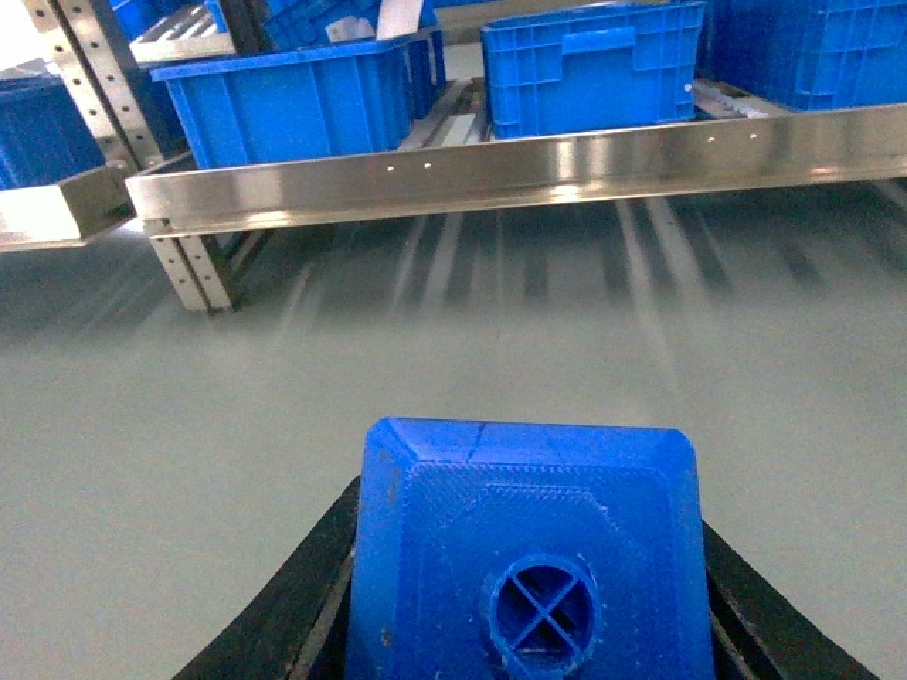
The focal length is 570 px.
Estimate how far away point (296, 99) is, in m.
0.85
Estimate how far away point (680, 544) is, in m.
0.07
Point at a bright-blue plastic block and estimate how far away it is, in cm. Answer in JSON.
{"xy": [527, 551], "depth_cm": 6.6}
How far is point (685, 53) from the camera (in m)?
0.84
